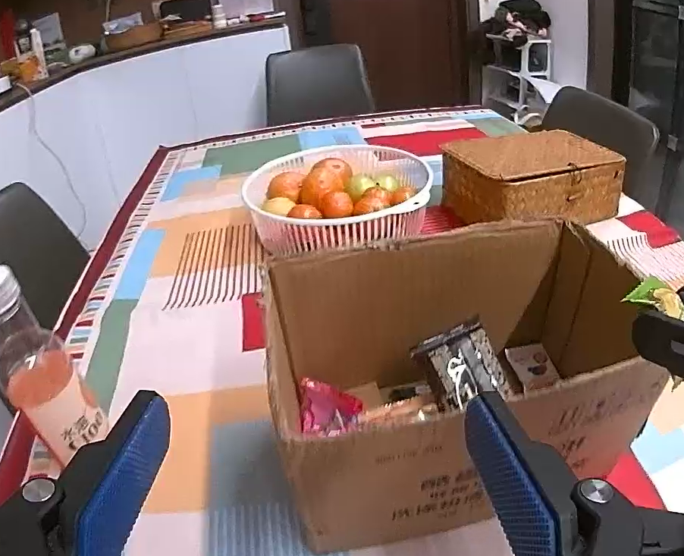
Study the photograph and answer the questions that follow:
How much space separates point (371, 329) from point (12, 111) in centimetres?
136.8

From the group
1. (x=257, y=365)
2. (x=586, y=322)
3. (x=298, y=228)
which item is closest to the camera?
(x=586, y=322)

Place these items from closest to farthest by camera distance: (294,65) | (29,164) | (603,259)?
(603,259) < (29,164) < (294,65)

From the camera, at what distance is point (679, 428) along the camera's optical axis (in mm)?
315

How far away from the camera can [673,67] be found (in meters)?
1.272

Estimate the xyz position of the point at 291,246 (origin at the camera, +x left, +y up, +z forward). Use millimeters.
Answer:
(60, 37, 558)

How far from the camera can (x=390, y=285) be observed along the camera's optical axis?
1.075 feet

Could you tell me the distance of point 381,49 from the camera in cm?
223.5

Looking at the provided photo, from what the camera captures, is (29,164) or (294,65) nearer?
(29,164)

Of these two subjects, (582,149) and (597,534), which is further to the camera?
(582,149)

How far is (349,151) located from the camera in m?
0.724

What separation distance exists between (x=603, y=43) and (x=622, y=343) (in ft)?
6.073

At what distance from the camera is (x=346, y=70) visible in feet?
5.260

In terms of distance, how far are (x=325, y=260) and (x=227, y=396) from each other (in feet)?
0.598

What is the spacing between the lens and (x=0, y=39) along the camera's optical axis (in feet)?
4.894

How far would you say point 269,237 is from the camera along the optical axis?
1.892ft

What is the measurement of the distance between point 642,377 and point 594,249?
0.115 metres

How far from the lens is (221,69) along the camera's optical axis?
1732 mm

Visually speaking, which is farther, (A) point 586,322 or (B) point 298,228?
(B) point 298,228

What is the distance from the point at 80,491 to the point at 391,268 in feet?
0.864

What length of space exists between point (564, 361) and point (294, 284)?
9.11 inches

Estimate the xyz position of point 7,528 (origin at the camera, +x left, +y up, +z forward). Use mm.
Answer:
(62, -48, 62)

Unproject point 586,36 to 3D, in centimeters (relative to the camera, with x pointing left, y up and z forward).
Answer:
(-105.8, 102.2, 159.8)
